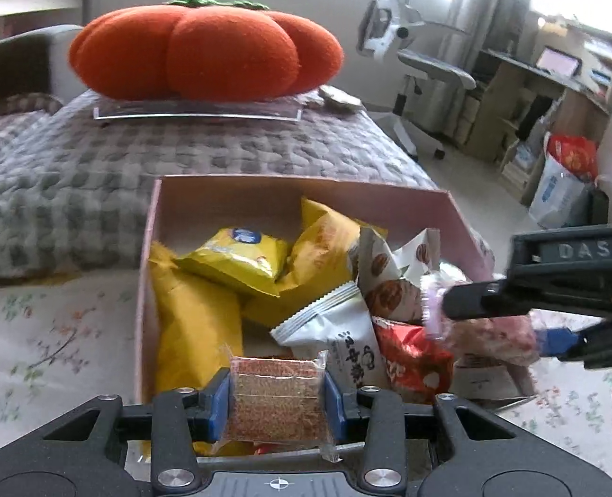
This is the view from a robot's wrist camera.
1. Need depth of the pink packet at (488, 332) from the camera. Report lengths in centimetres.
18 cm
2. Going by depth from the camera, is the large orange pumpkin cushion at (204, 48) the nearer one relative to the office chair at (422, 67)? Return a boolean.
true
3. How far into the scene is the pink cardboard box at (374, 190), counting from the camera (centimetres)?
29 cm
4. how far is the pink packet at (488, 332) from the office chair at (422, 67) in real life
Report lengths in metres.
1.50 m
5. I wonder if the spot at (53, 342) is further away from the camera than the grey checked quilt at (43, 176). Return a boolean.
false
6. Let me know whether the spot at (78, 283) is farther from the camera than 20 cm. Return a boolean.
true
